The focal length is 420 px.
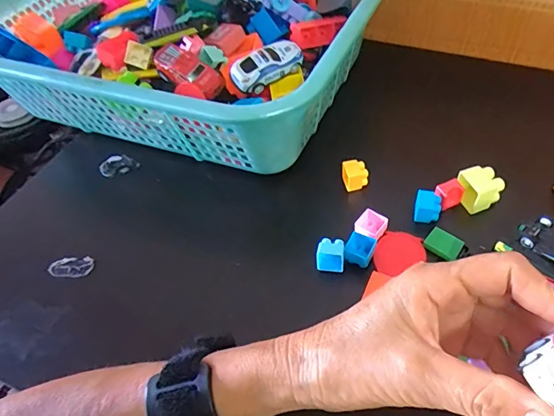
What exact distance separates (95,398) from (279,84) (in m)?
0.271

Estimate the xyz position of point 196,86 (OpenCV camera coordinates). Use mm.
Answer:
(-66, -103, 369)

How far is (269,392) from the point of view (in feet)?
0.695

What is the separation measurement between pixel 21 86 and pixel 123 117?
3.78 inches

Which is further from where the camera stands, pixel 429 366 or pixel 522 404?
pixel 429 366

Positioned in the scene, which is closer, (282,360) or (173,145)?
(282,360)

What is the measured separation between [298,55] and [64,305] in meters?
0.279

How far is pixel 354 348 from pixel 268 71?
0.814 feet

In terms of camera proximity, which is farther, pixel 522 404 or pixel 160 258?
pixel 160 258

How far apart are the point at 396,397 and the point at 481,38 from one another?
0.446 m

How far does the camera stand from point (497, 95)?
531 millimetres

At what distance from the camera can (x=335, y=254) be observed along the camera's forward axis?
319 mm

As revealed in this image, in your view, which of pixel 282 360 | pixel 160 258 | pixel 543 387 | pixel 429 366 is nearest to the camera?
pixel 543 387

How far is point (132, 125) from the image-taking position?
0.422 m

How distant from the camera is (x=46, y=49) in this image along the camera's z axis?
0.471m

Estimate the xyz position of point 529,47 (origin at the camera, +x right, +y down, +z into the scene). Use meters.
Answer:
(0.287, -0.181, 0.454)

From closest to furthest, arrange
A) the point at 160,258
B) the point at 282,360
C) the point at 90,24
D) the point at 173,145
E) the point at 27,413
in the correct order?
1. the point at 282,360
2. the point at 27,413
3. the point at 160,258
4. the point at 173,145
5. the point at 90,24

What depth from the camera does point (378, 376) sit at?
0.596 feet

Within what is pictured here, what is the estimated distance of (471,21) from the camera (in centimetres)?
46.1

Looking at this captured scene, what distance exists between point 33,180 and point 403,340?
38.1 centimetres

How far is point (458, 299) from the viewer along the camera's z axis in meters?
0.191

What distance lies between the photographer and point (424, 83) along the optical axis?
53.4 cm

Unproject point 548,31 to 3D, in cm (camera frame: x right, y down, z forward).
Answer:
(29.5, -19.1, 43.2)
